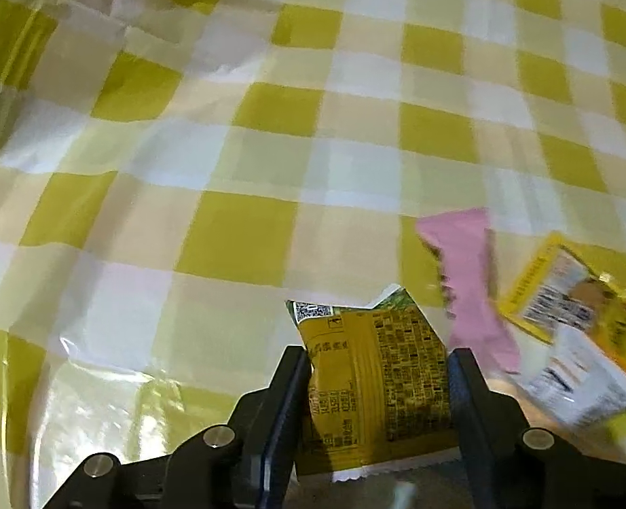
Which is further into the scene, the small yellow snack packet at x=367, y=379 or the round desk at x=262, y=66?
(A) the small yellow snack packet
(B) the round desk
(B) the round desk
How far is the white sachet at x=581, y=386 from me, looking through this camera?
(A) 5 cm
(B) 15 cm
(C) 10 cm
(D) 7 cm
(B) 15 cm
Which has the larger depth value, the spot at x=159, y=145 or the spot at x=39, y=395?
(A) the spot at x=39, y=395
(B) the spot at x=159, y=145
(B) the spot at x=159, y=145
In terms of depth, which comes first from the camera: the pink wrapper at x=469, y=289 or the spot at x=269, y=209?
(A) the spot at x=269, y=209
(B) the pink wrapper at x=469, y=289
(B) the pink wrapper at x=469, y=289
distance camera the yellow-and-orange packet at x=574, y=304
(A) 27 cm
(B) 19 cm
(B) 19 cm
Tell me the distance from the camera to the spot at x=133, y=42.
(A) 27 cm
(B) 48 cm
(A) 27 cm
Now determine: the spot at x=338, y=148 or the spot at x=466, y=448, which is farther from the camera?
(A) the spot at x=338, y=148
(B) the spot at x=466, y=448
(A) the spot at x=338, y=148
